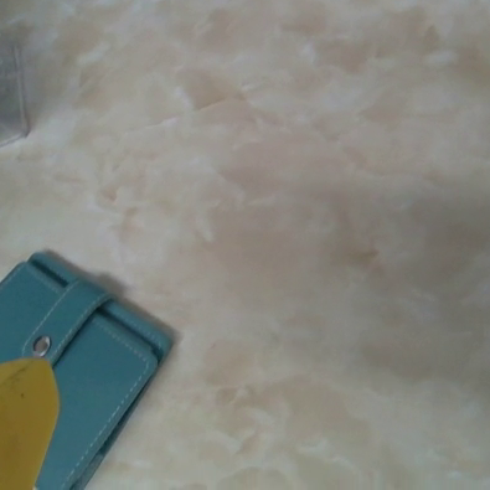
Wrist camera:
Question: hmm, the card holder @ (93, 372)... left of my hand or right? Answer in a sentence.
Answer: Relative to the end effector, the card holder @ (93, 372) falls on the left.

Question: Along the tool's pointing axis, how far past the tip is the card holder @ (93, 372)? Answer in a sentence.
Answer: In the pointing direction, the distance still to close between the jaws and the card holder @ (93, 372) is 9.8 centimeters.

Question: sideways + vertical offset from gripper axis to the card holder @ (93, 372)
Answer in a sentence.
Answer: It's 8.7 centimeters left and 9.7 centimeters down in the gripper's frame.

